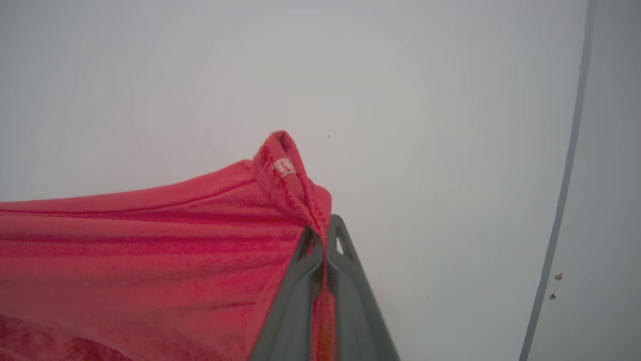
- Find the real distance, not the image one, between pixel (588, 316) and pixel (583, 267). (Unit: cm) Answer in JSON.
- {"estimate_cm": 10.0}
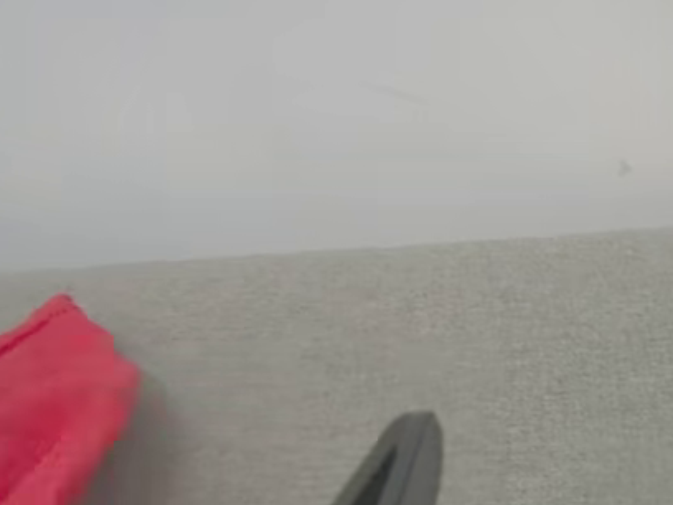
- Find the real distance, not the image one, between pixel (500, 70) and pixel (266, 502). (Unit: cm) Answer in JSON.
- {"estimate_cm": 31.3}
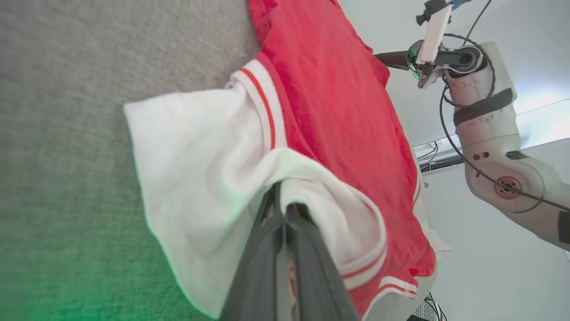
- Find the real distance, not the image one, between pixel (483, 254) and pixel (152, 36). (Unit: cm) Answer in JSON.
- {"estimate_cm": 135.3}
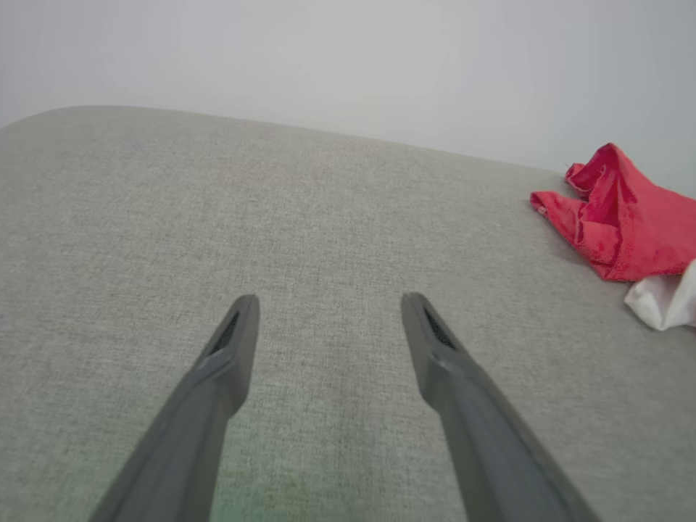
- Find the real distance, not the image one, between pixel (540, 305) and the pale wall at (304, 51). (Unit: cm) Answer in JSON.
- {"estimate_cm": 43.0}
